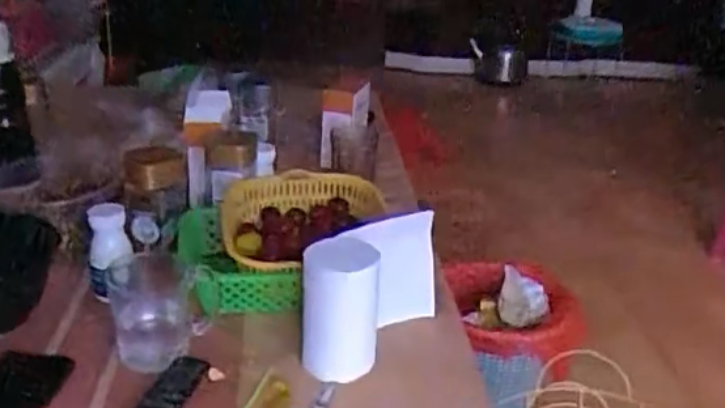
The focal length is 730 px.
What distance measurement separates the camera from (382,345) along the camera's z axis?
2.753 feet

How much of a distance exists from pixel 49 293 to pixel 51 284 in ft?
0.038

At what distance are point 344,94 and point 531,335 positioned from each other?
488mm

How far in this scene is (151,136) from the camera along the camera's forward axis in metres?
1.079

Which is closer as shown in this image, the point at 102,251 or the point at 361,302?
the point at 361,302

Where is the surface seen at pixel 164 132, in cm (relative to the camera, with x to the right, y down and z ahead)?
(-29.0, -10.4, 104.9)

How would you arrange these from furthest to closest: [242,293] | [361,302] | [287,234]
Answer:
[287,234], [242,293], [361,302]

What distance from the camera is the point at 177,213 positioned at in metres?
0.845

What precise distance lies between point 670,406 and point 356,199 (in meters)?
0.533

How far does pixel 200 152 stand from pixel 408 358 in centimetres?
37.4

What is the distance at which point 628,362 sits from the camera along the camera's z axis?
40.59 inches

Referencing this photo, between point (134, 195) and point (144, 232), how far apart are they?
0.054 meters

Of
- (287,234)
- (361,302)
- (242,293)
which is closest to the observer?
(361,302)

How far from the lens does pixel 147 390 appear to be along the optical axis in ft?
2.264

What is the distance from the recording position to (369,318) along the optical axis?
2.345 feet

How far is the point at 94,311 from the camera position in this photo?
789 mm

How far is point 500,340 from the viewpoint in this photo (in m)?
1.203

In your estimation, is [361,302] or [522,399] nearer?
[361,302]

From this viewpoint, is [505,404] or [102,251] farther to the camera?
[505,404]

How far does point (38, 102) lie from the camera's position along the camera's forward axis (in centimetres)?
104.8

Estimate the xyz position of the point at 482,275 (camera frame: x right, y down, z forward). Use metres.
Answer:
(0.215, 0.129, 1.329)

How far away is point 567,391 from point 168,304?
0.488 meters

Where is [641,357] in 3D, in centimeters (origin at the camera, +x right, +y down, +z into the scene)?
(40.4, 22.2, 108.0)
